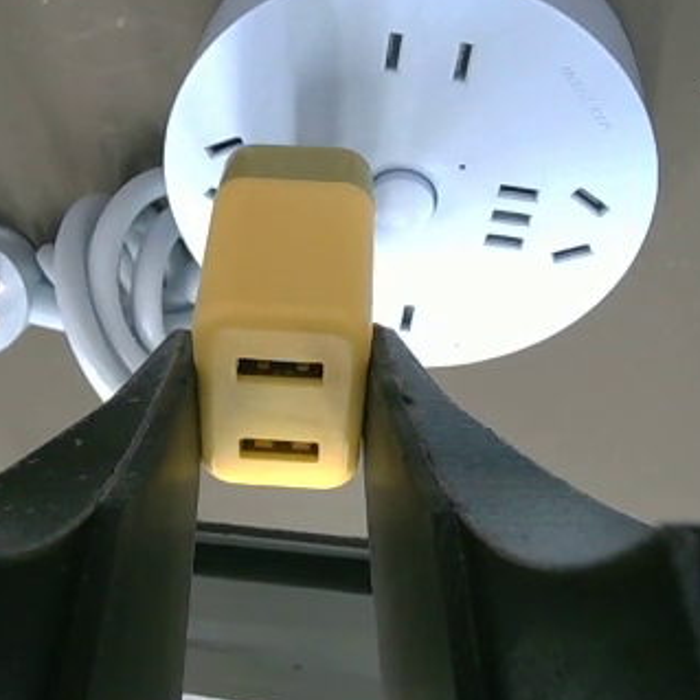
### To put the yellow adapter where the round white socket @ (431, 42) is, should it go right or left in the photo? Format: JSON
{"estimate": "right"}

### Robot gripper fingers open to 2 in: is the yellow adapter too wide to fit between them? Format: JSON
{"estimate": false}

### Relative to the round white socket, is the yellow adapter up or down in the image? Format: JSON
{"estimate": "down"}

